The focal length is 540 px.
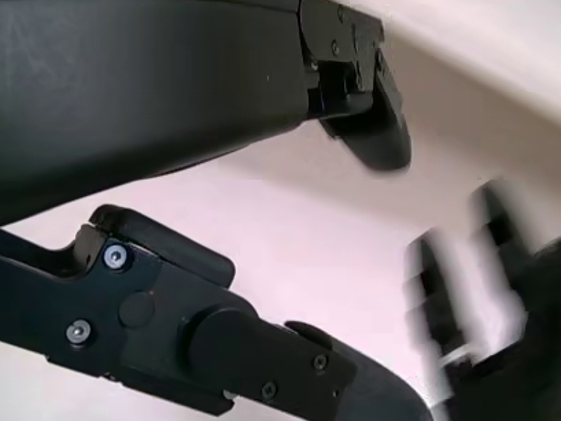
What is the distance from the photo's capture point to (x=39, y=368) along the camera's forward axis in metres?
0.295

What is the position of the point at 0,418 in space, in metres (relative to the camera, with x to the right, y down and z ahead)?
(-0.143, 0.106, 0.262)

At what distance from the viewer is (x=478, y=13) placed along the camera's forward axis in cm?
59.1

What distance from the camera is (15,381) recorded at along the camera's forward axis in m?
0.282

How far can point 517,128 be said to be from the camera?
2.157ft

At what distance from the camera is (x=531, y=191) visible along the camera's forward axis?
711mm

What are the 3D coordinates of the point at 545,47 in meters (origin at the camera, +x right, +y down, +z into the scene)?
(0.298, -0.183, 0.624)

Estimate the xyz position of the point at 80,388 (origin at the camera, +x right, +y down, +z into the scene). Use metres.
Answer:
(-0.115, 0.102, 0.298)

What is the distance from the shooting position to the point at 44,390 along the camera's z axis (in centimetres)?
28.6

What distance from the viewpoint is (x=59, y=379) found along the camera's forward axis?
29.6 centimetres

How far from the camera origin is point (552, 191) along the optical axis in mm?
715

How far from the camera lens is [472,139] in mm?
661
